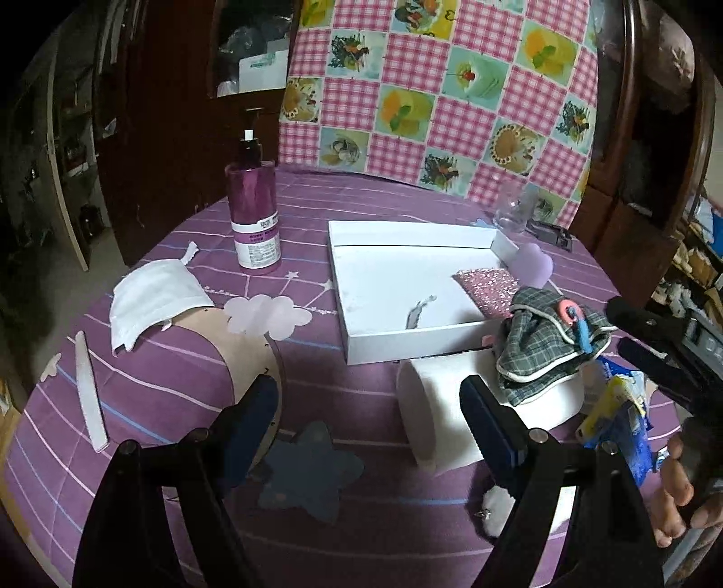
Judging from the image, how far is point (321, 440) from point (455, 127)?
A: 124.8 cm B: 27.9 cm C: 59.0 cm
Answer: C
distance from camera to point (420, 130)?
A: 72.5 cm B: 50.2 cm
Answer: B
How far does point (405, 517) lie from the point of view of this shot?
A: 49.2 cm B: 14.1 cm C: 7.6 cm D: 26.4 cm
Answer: B
